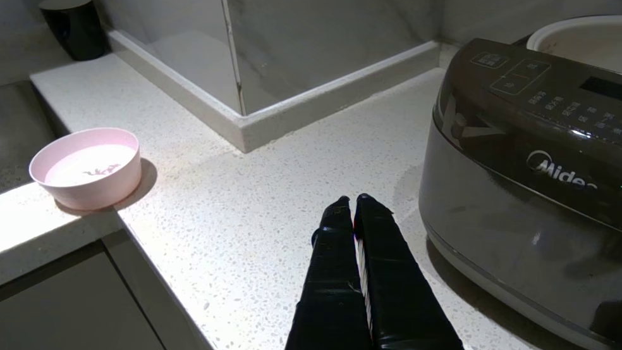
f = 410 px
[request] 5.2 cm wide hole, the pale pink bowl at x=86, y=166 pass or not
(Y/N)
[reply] N
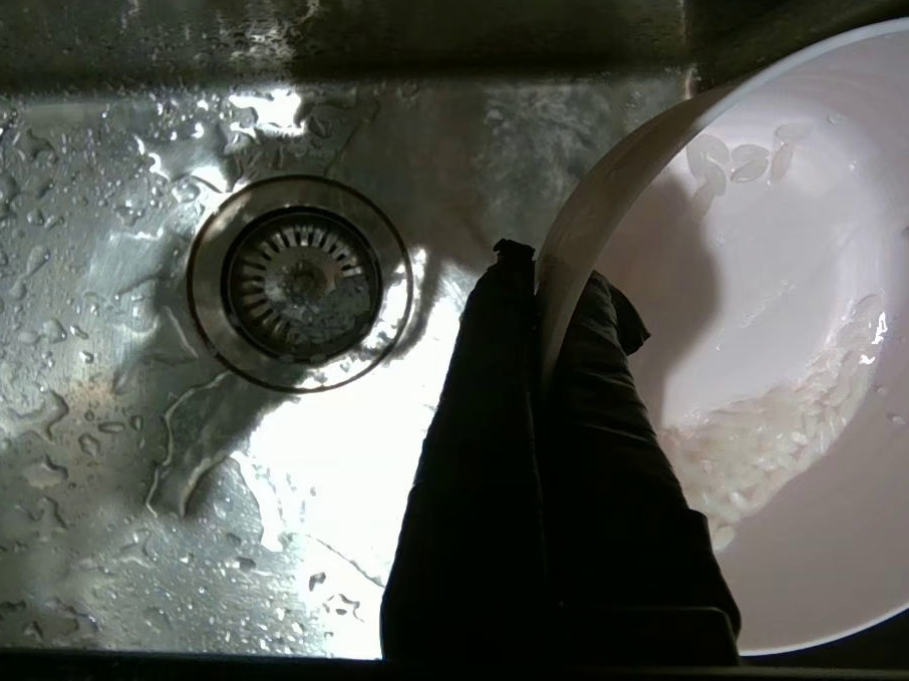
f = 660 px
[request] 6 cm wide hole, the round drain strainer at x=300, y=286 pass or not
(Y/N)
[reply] N
